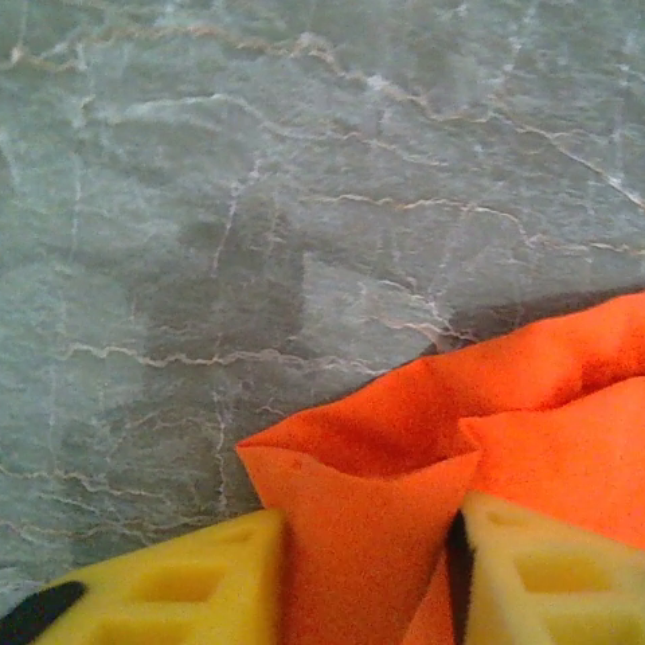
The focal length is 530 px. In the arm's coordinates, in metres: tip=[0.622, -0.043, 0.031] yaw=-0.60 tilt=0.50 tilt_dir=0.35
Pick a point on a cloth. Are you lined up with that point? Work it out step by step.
Cloth: at (633, 417)
Going straight down, the gripper lands at: (367, 519)
Gap right in the image ≈ 0.053 m
Gap up in the image ≈ 0.015 m
Image right, in the arm's axes = (cos(yaw), sin(yaw)) = (cos(-0.60), sin(-0.60)) = (0.825, -0.565)
Image up, in the arm's axes = (-sin(yaw), cos(yaw)) = (0.565, 0.825)
Move = gap right × image right + gap up × image up = 0.053 × (0.825, -0.565) + 0.015 × (0.565, 0.825) = (0.052, -0.018) m
Goal = tip + move = (0.622, -0.043) + (0.052, -0.018) = (0.674, -0.061) m
Length of the move = √(0.052² + (-0.018)²) = 0.055 m
Lined up (within 0.02 m)? 0.055 ≥ 0.02, so no
